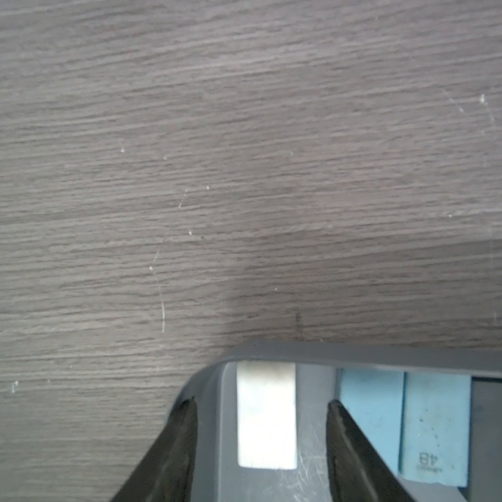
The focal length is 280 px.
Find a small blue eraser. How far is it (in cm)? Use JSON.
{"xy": [435, 443], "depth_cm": 11.1}
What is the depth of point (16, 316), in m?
0.14
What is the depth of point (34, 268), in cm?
13.8
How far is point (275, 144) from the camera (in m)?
0.13
